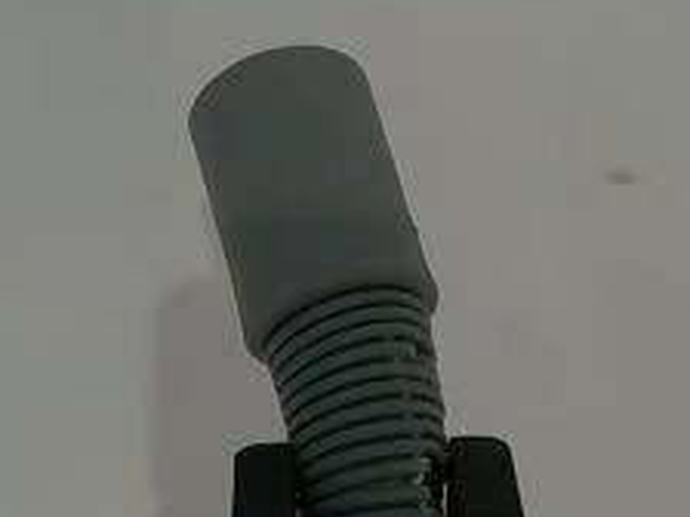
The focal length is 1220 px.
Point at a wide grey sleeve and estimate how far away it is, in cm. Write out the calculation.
Pixel: (306, 189)
Edge pixels: (214, 222), (396, 164)
Apparent span = √((396 - 214)² + (222 - 164)²) = 191 px
Actual span ≈ 2.7 cm
Depth = focal length · actual span / apparent span = 1220 · 2.7 / 191 = 17.2 cm
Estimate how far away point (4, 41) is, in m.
0.280
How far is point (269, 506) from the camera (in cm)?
16.1
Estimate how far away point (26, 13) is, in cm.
28.4
